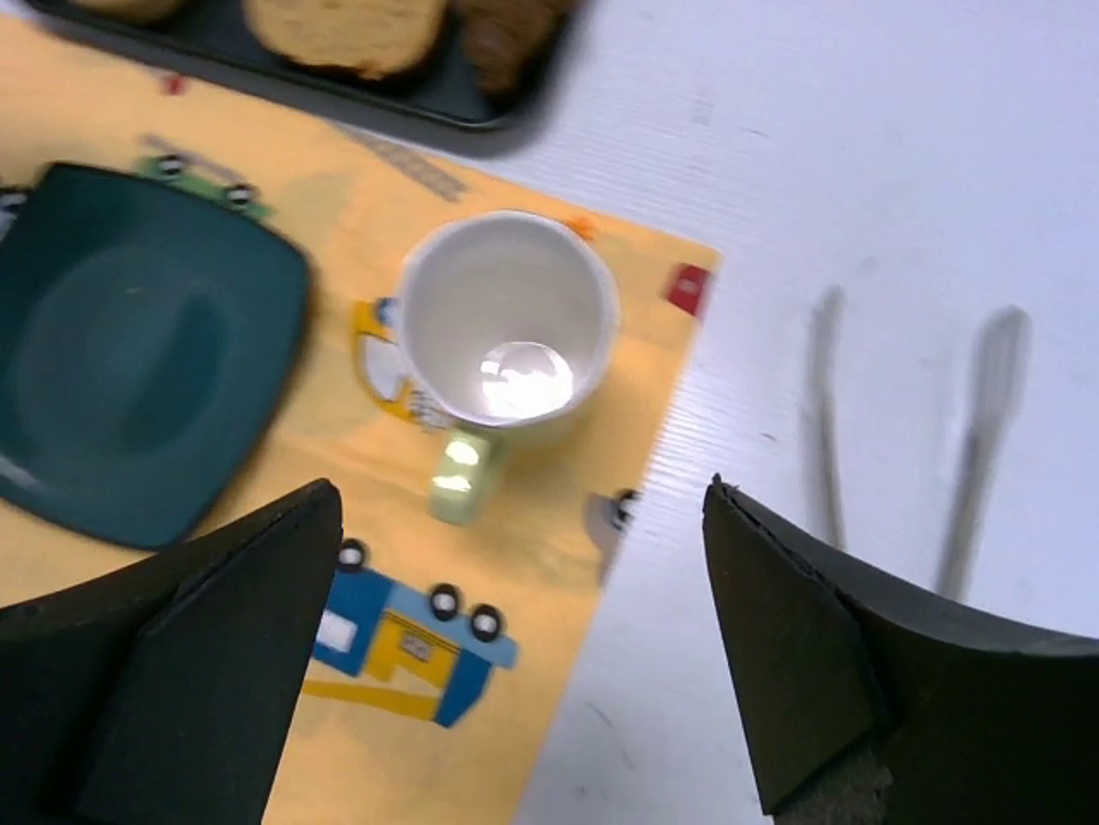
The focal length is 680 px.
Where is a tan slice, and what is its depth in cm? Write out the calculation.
Location: (375, 38)
Endpoints: (258, 39), (437, 39)
Size in pixels = 437 - 258 = 179 px
True size: about 10.1 cm
Depth = focal length * true size / size in pixels = 680 * 10.1 / 179 = 38.4 cm
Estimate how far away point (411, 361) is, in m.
0.244
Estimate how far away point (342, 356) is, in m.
0.359
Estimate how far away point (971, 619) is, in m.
0.077
